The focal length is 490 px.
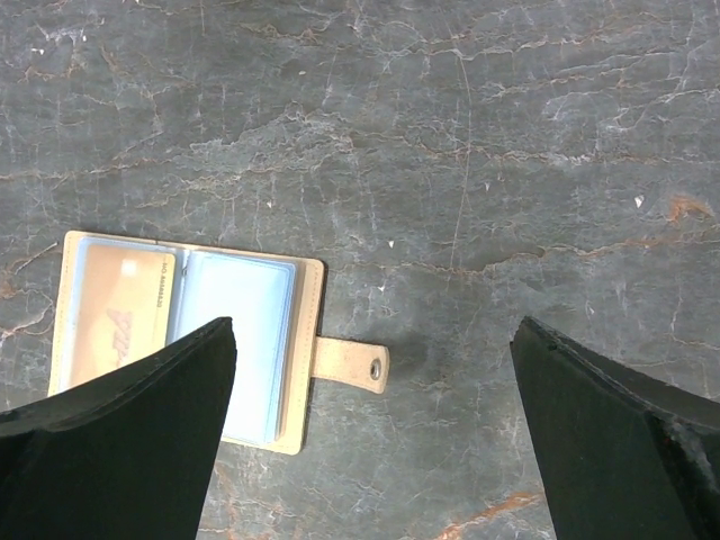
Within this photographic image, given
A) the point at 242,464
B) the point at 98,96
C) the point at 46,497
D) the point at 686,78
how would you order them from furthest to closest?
1. the point at 98,96
2. the point at 242,464
3. the point at 686,78
4. the point at 46,497

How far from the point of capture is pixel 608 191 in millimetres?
233

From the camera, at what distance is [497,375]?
0.24 m

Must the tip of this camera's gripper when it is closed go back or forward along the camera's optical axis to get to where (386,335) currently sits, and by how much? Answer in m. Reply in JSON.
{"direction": "forward", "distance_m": 0.104}

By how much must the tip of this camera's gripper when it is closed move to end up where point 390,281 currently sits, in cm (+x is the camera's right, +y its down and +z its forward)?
(1.2, -1.1, 10.5)

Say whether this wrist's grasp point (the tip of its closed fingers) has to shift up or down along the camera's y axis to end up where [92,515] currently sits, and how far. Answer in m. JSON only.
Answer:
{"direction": "down", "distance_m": 0.021}

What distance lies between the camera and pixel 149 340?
0.28 meters

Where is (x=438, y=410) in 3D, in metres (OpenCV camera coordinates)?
(0.040, 0.071, 0.245)

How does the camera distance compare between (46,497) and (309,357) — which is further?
(309,357)

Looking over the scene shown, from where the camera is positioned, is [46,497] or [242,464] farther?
[242,464]

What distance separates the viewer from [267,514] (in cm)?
26.2

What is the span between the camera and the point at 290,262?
26.6 centimetres

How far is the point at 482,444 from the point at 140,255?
0.21 meters

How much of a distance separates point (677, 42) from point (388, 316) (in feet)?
0.65

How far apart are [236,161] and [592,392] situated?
0.23 meters

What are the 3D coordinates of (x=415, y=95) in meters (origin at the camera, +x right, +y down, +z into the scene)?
(0.030, -0.093, 0.258)

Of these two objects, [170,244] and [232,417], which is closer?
[232,417]

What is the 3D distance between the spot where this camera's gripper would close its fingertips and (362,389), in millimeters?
115

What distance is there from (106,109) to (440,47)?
0.20m

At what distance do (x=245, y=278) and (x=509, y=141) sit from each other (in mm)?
156

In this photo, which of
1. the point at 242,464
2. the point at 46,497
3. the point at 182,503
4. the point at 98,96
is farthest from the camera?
the point at 98,96

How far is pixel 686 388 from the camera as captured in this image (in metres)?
0.22

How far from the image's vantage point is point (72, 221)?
0.30 meters

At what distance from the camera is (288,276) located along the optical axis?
0.851 ft

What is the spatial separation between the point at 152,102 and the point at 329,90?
0.11m

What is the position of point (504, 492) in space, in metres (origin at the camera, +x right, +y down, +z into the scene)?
(0.071, 0.109, 0.235)

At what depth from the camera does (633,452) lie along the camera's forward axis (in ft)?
0.25
